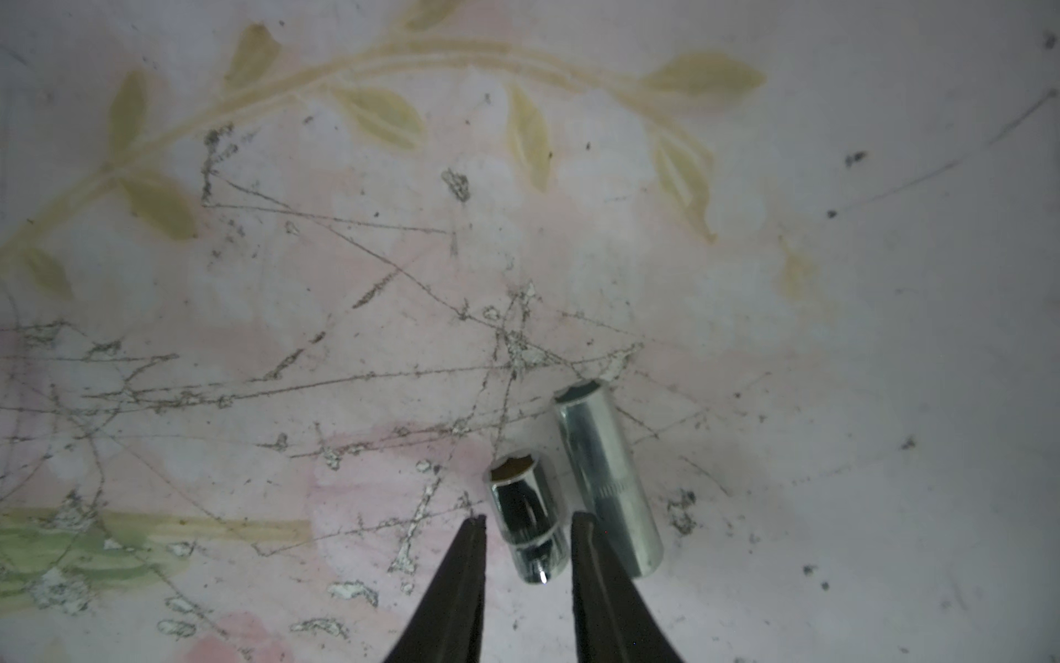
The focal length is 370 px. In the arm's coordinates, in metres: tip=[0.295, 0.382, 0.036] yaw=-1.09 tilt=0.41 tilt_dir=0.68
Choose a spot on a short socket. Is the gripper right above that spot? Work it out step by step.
Short socket: at (525, 517)
Where the gripper would land: (528, 525)
Offset right in the picture ~ 0.000 m
Offset up in the picture ~ 0.002 m
Picture right, in the arm's axes = (cos(yaw), sin(yaw)) = (cos(-1.09), sin(-1.09)) = (0.462, -0.887)
Picture up, in the arm's axes = (-sin(yaw), cos(yaw)) = (0.887, 0.462)
Move = offset right * picture right + offset up * picture up = 0.000 * (0.462, -0.887) + 0.002 * (0.887, 0.462) = (0.002, 0.001) m
Target = tip + move = (0.295, 0.382) + (0.002, 0.001) = (0.297, 0.383) m
Length of the move = sqrt(0.002**2 + 0.001**2) = 0.002 m
Lined up (within 0.02 m)? 0.002 < 0.02, so yes
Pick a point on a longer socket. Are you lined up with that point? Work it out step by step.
Longer socket: at (608, 482)
Where the gripper would land: (528, 525)
Offset right in the picture ~ 0.021 m
Offset up in the picture ~ 0.013 m
Picture right, in the arm's axes = (cos(yaw), sin(yaw)) = (cos(-1.09), sin(-1.09)) = (0.462, -0.887)
Picture up, in the arm's axes = (-sin(yaw), cos(yaw)) = (0.887, 0.462)
Move = offset right * picture right + offset up * picture up = 0.021 * (0.462, -0.887) + 0.013 * (0.887, 0.462) = (0.021, -0.013) m
Target = tip + move = (0.295, 0.382) + (0.021, -0.013) = (0.316, 0.369) m
Length of the move = sqrt(0.021**2 + (-0.013)**2) = 0.025 m
Lined up (within 0.02 m)? 0.025 >= 0.02, so no
